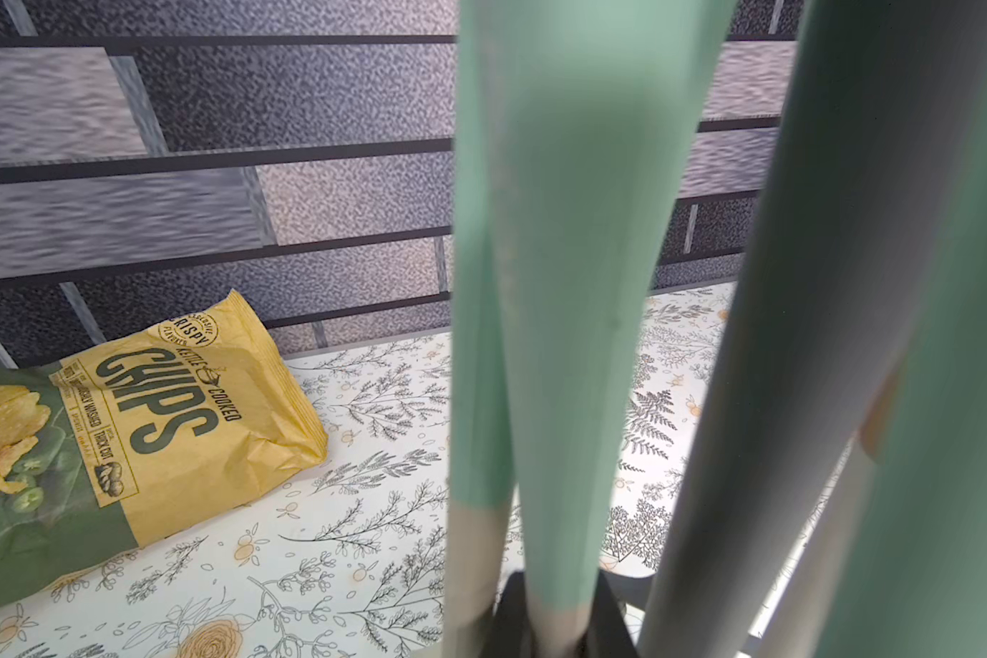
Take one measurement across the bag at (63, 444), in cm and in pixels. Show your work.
True span ≈ 15.1 cm
Edge pixels: (30, 368), (113, 555)
Span in the image = sqrt((113 - 30)^2 + (555 - 368)^2) = 205 px
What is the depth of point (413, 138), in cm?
50.0
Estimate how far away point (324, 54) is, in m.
0.437
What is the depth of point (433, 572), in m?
0.358
